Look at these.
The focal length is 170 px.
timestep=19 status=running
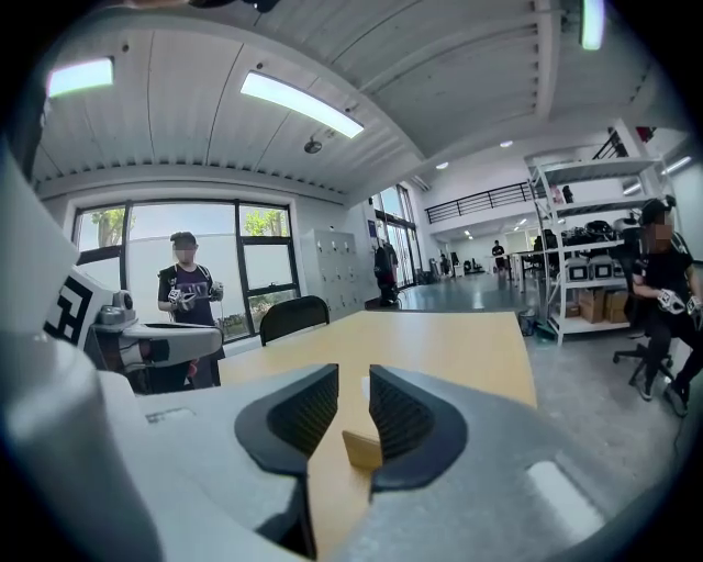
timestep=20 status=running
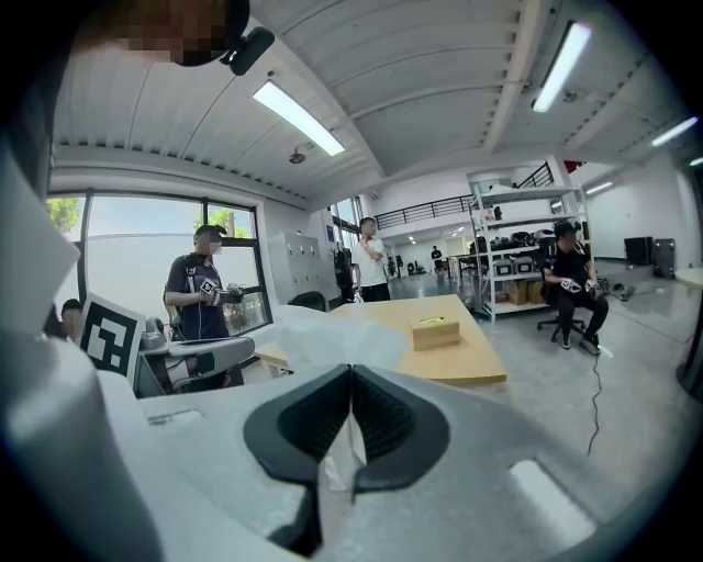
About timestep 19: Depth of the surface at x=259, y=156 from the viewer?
~5.5ft
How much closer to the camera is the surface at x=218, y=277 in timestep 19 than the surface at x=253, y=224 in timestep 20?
2.0ft
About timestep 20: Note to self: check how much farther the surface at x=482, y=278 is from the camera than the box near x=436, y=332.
~5.7ft
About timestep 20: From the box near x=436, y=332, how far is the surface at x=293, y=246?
~8.0ft
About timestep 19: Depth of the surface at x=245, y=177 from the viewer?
~6.1ft
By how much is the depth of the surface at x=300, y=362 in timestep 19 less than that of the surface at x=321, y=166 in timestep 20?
5.7ft
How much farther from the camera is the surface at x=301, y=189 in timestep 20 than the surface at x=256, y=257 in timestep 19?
1.8ft
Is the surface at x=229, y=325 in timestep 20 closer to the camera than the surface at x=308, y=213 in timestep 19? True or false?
True
